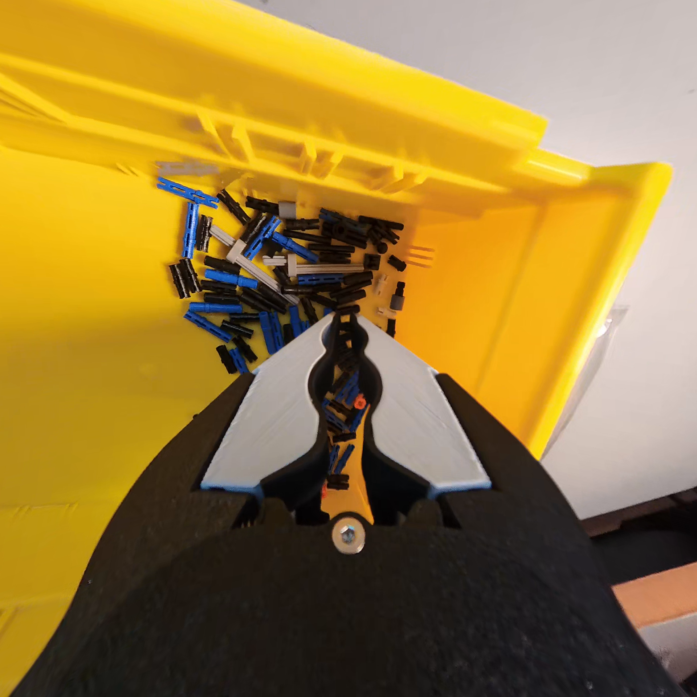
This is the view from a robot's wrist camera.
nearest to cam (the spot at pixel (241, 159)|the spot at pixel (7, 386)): the spot at pixel (241, 159)
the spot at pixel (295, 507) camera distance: 7 centimeters
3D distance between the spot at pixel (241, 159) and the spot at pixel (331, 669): 11 centimeters
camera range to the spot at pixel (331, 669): 4 centimeters
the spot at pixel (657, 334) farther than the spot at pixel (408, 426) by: 14 centimeters
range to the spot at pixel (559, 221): 8 centimeters
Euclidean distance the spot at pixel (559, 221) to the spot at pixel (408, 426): 7 centimeters
